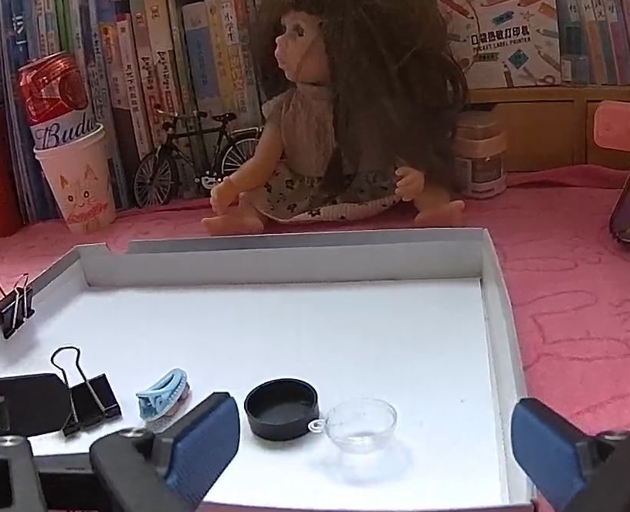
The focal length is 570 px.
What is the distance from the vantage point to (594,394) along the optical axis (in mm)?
241

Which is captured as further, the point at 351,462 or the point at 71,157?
the point at 71,157

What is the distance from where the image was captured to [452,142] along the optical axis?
0.47 m

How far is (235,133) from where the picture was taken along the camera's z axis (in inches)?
23.04

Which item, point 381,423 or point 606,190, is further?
point 606,190

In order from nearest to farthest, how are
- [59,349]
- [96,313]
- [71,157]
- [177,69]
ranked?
[59,349]
[96,313]
[71,157]
[177,69]

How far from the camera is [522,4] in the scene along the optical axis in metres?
0.48

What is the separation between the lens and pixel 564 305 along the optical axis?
0.32m

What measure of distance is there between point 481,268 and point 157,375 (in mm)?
207

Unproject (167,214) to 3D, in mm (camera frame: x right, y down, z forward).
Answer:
(-150, -42, 574)

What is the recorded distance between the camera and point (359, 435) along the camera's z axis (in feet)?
0.78

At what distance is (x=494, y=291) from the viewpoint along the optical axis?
0.959 ft

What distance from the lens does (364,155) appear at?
46.0cm

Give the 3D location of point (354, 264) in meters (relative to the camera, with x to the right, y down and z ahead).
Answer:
(0.026, 0.005, 0.373)

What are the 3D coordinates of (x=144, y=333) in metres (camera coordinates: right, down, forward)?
(-0.107, 0.047, 0.348)

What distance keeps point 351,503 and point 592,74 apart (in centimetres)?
47.7

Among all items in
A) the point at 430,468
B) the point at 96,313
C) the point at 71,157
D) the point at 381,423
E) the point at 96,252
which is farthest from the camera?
the point at 71,157

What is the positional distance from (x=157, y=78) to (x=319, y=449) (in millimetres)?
476

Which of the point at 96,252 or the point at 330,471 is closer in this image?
the point at 330,471

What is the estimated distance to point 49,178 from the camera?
53.8 cm

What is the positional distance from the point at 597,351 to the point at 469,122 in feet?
0.88

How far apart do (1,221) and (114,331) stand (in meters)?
0.36

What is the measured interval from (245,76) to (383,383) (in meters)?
0.41
